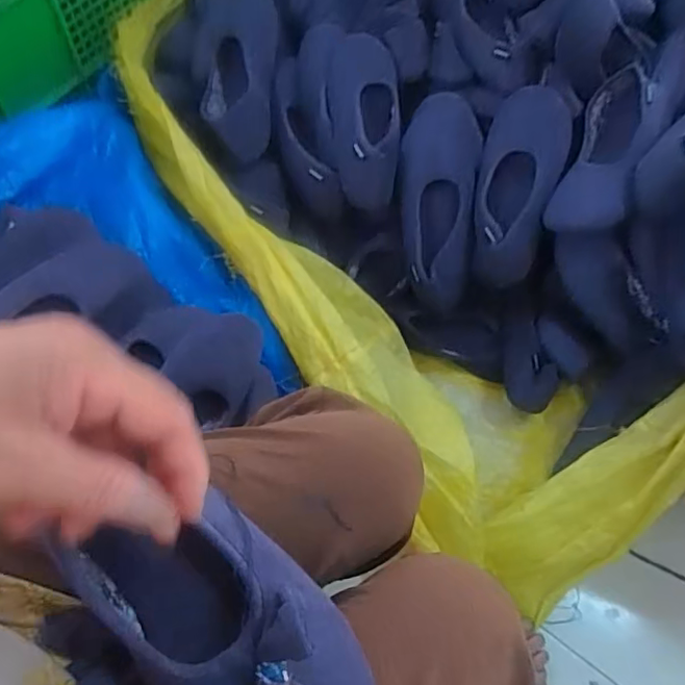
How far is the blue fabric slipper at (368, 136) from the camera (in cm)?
82.3
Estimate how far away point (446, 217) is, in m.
0.779
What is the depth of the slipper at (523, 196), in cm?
80.2
